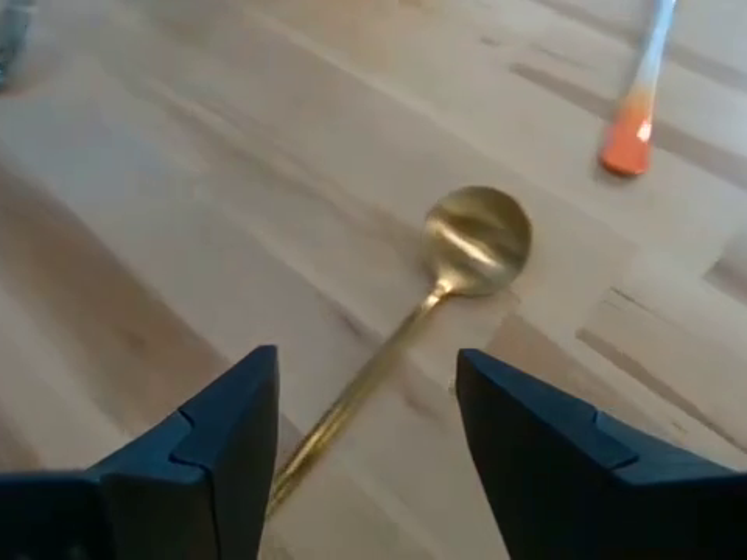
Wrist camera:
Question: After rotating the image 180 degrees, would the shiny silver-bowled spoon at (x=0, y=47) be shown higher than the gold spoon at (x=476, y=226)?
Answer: No.

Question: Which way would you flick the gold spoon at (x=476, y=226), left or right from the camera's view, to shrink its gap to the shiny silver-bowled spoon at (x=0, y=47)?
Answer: Left.

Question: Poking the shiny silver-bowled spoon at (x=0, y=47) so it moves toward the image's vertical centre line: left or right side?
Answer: Left.

